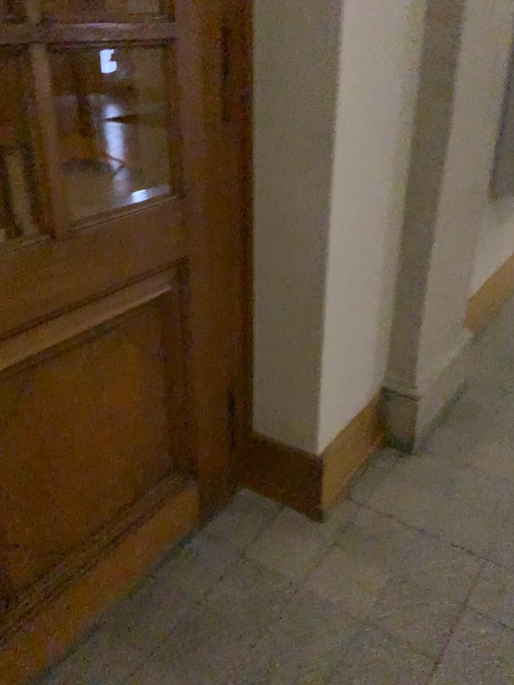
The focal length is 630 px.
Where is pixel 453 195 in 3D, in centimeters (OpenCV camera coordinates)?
(67, -50, 212)

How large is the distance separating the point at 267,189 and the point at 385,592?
1157 millimetres

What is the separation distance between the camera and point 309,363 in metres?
1.84

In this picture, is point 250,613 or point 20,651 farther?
point 250,613

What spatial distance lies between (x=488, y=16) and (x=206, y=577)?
5.99 ft

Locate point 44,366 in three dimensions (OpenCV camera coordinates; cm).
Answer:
(-44, 5, 129)

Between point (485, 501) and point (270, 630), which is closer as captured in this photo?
point (270, 630)

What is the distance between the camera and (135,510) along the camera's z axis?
1.67m

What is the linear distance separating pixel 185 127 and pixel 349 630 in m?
1.33

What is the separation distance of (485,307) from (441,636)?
208 centimetres

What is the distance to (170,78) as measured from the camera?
1420mm

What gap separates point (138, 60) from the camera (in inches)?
69.3

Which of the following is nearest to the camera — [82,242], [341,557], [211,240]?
[82,242]

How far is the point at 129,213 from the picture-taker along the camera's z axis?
136cm

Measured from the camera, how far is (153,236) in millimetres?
1443

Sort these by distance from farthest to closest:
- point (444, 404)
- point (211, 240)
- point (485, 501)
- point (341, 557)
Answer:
point (444, 404) > point (485, 501) > point (341, 557) > point (211, 240)

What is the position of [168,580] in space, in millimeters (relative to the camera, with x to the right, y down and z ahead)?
(-254, 679, 1807)

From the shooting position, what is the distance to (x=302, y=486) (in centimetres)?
203

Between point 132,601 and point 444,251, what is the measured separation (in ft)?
5.02

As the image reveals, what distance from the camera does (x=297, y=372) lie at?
190 centimetres

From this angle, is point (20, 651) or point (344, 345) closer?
point (20, 651)

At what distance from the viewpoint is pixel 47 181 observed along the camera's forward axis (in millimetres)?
1222

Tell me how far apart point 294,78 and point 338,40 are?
140 millimetres
